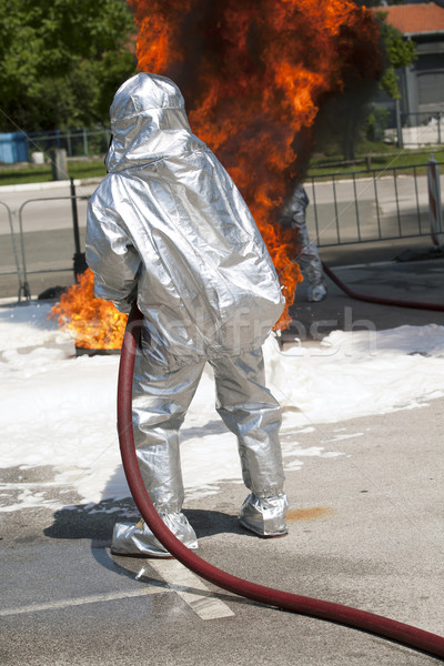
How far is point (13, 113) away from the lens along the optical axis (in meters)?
33.6

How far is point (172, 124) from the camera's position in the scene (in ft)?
11.3

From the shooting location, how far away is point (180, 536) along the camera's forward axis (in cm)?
351

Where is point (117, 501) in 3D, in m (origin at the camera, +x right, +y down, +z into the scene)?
(-0.51, 0.81, 4.20)

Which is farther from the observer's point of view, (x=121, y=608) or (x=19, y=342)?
(x=19, y=342)

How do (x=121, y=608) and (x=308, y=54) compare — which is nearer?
(x=121, y=608)

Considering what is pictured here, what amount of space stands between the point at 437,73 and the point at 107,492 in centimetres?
3468

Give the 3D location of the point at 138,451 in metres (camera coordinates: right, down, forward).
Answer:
(-0.34, 0.48, 3.49)

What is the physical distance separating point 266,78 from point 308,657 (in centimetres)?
523

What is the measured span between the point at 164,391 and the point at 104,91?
26838mm

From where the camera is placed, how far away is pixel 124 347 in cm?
338

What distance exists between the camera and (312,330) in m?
7.48

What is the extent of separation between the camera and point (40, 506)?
4215 mm

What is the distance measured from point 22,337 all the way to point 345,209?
10711 mm

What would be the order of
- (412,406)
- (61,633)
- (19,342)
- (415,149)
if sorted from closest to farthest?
1. (61,633)
2. (412,406)
3. (19,342)
4. (415,149)

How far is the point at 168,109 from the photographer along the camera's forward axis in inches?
135

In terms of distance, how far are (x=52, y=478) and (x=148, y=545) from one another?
1.22 m

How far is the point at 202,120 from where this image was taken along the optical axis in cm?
696

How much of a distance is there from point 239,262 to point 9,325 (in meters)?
5.17

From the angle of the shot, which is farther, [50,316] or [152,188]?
[50,316]

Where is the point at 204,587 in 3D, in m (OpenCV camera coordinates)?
(-0.06, 0.95, 3.23)

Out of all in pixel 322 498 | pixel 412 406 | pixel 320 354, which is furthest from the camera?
pixel 320 354

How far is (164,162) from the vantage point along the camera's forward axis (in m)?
3.36
